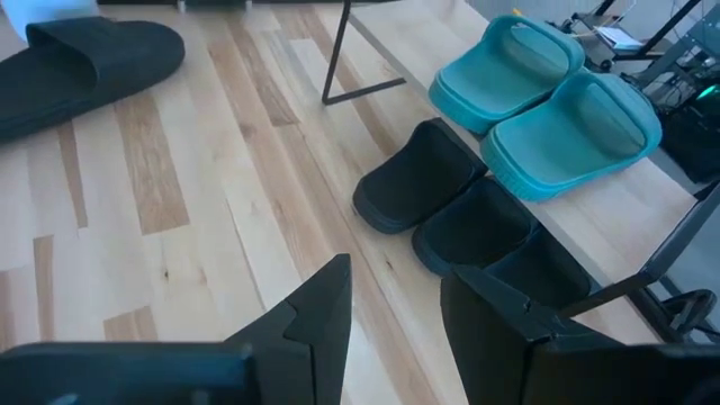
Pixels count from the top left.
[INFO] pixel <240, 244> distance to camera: 39.0 cm
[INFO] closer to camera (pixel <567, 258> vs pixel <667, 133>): pixel <567, 258>
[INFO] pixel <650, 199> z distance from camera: 37.0 cm
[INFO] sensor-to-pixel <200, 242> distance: 38.0 cm
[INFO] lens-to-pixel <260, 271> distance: 38.0 cm
